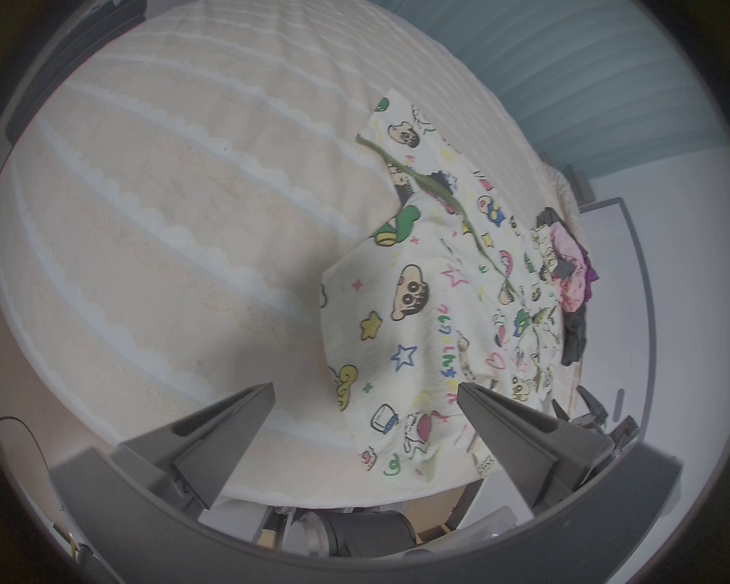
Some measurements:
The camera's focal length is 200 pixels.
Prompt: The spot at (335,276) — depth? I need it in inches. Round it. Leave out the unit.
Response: 5

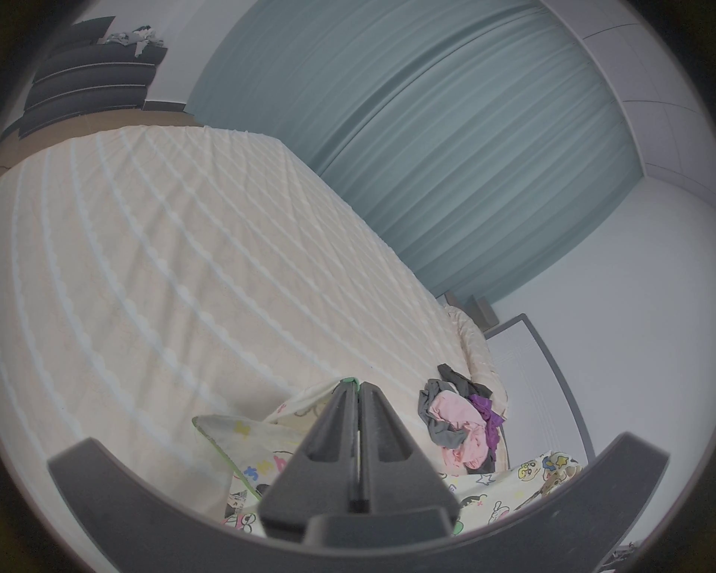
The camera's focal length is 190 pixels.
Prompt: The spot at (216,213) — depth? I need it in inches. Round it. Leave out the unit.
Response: 13

